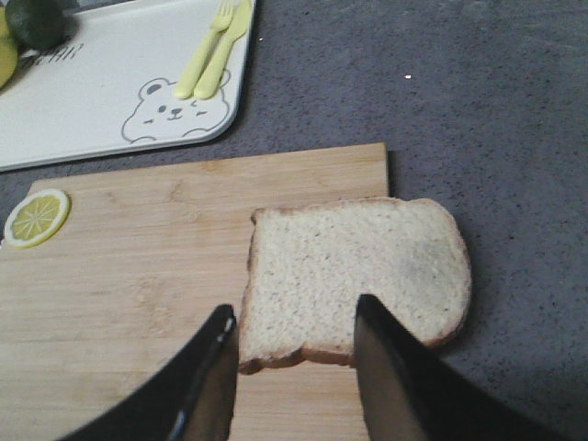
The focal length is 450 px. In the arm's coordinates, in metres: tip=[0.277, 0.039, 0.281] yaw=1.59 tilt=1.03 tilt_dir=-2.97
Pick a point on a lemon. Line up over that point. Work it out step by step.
Lemon: at (35, 220)
Going straight down, the gripper lands: below the image
Offset right in the image ≈ -0.267 m
Offset up in the image ≈ 0.187 m
Image right, in the arm's axes = (cos(yaw), sin(yaw)) = (cos(1.59), sin(1.59)) = (-0.019, 1.000)
Image up, in the arm's axes = (-sin(yaw), cos(yaw)) = (-1.000, -0.019)
Move = offset right × image right + offset up × image up = -0.267 × (-0.019, 1.000) + 0.187 × (-1.000, -0.019) = (-0.182, -0.271) m
Target = tip + move = (0.277, 0.039) + (-0.182, -0.271) = (0.095, -0.232) m
Distance to move = √((-0.182)² + (-0.271)²) = 0.326 m
Lined up to begin with (within 0.02 m)? 0.326 ≥ 0.02, so no
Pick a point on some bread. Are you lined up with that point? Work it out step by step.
Bread: at (317, 256)
Going straight down, the gripper lands: below the image
Offset right in the image ≈ -0.024 m
Offset up in the image ≈ 0.106 m
Image right, in the arm's axes = (cos(yaw), sin(yaw)) = (cos(1.59), sin(1.59)) = (-0.019, 1.000)
Image up, in the arm's axes = (-sin(yaw), cos(yaw)) = (-1.000, -0.019)
Move = offset right × image right + offset up × image up = -0.024 × (-0.019, 1.000) + 0.106 × (-1.000, -0.019) = (-0.106, -0.026) m
Target = tip + move = (0.277, 0.039) + (-0.106, -0.026) = (0.171, 0.013) m
Distance to move = √((-0.106)² + (-0.026)²) = 0.109 m
Lined up (within 0.02 m)? 0.109 ≥ 0.02, so no
